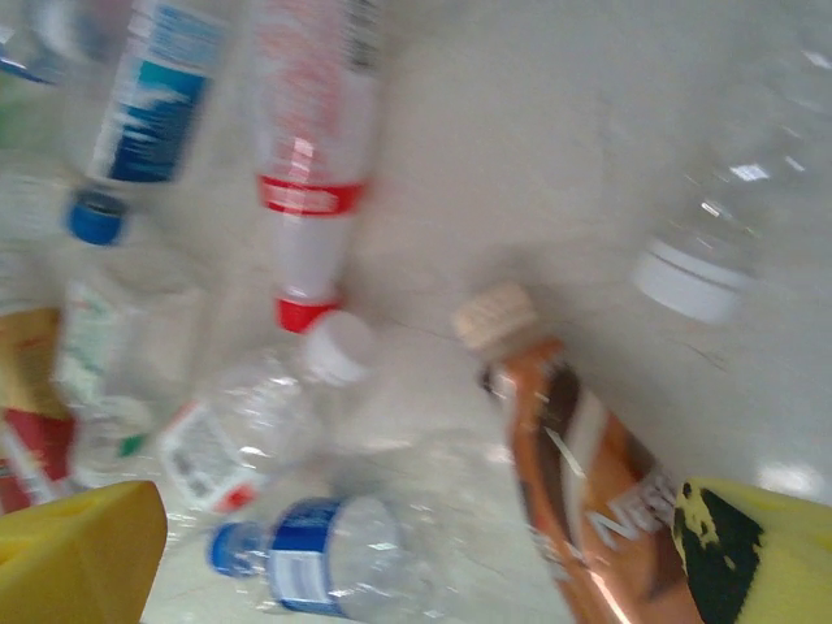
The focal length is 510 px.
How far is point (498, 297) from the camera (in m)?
0.206
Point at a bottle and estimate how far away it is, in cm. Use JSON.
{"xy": [316, 83], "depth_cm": 19.0}
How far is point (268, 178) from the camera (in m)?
0.216
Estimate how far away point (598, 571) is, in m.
0.173
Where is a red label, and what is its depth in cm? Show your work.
Location: (304, 200)
Edge pixels: (260, 194), (356, 201)
Size in pixels = sqrt((356 - 260)^2 + (201 - 194)^2) = 96 px
Real size: about 4.1 cm
Distance = focal length * real size / size in pixels = 510 * 4.1 / 96 = 21.8 cm
